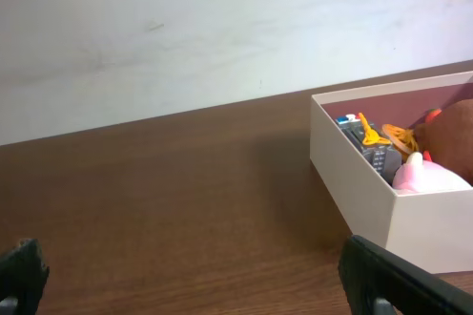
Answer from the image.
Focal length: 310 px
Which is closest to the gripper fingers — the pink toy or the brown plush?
The pink toy
